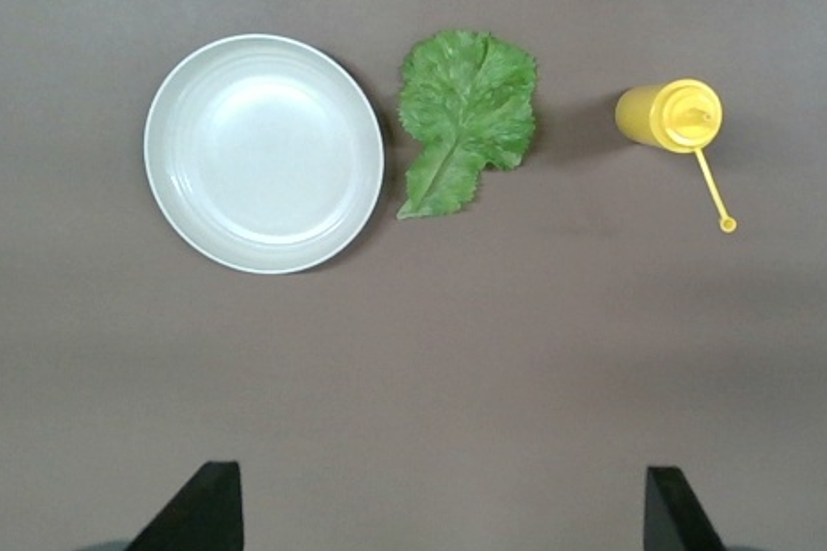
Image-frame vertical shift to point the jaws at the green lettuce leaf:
up
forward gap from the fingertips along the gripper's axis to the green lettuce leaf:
16.4 inches
